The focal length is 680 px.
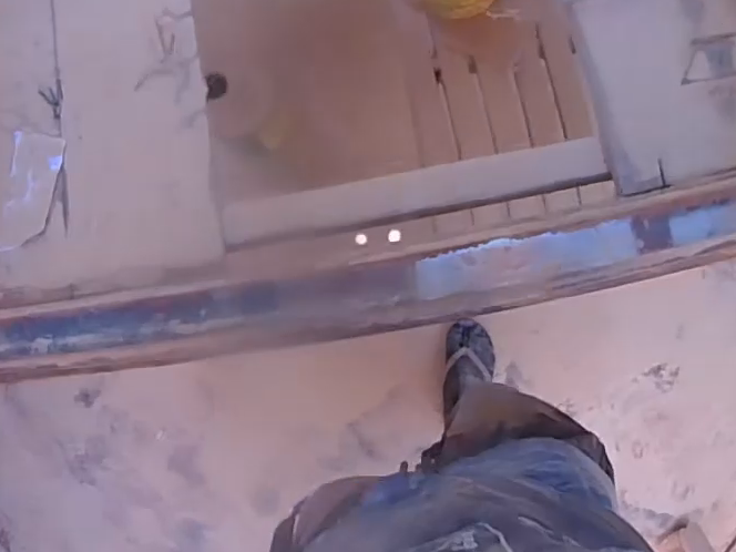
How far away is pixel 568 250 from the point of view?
0.599 metres

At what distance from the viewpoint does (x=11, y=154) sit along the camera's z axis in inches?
26.53

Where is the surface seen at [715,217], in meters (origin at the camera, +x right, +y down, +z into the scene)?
(0.332, -0.045, 0.587)

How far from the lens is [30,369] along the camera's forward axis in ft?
2.039

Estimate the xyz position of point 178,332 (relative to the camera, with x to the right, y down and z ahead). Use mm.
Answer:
(-174, 55, 612)

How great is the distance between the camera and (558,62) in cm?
99.9

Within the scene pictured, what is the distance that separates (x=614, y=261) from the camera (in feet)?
1.961

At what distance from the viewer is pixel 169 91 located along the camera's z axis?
670 millimetres

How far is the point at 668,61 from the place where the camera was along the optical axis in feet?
2.005

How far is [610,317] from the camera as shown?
4.564 feet

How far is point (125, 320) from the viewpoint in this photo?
613 mm

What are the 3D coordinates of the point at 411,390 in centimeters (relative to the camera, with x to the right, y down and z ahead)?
(9.0, 23.5, 138.7)
